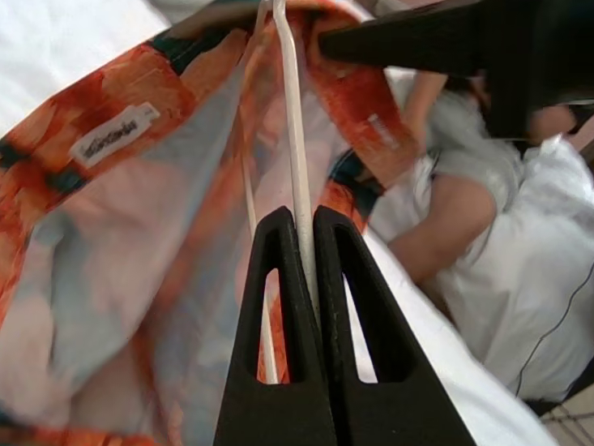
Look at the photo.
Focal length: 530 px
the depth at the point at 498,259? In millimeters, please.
1245 mm, roughly.
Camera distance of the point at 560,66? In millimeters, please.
Roughly 195 mm.
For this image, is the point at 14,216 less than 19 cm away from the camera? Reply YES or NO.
NO.
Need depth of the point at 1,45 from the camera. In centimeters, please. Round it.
Roughly 57 cm.
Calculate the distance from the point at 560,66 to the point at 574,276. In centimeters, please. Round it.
About 119 cm, straight-line.
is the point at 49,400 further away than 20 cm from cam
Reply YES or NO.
YES.
